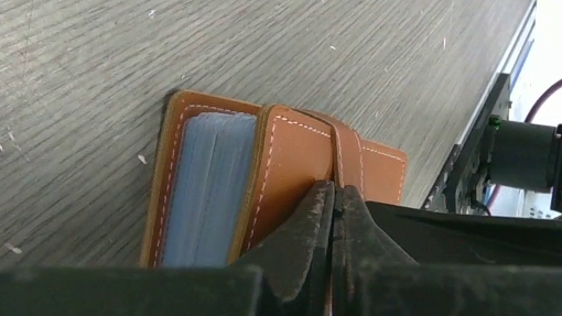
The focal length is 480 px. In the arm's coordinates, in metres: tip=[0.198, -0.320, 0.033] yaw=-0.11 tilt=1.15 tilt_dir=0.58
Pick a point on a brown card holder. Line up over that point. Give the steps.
Brown card holder: pixel (311, 149)
Going straight down, the gripper lands at: (324, 192)
Error right in the picture: about -0.010 m
Error up in the picture: about 0.017 m
Picture right, in the arm's axes = (cos(yaw), sin(yaw)) = (cos(-0.11), sin(-0.11)) = (0.994, -0.110)
Picture up, in the arm's axes = (-sin(yaw), cos(yaw)) = (0.110, 0.994)
Move = error right * picture right + error up * picture up = -0.010 * (0.994, -0.110) + 0.017 * (0.110, 0.994) = (-0.008, 0.018) m
Target = tip + move = (0.198, -0.320) + (-0.008, 0.018) = (0.190, -0.302) m
Distance to move = sqrt((-0.008)^2 + 0.018^2) = 0.01970 m
Lined up before moving (within 0.02 m)? 0.01970 < 0.02, so yes
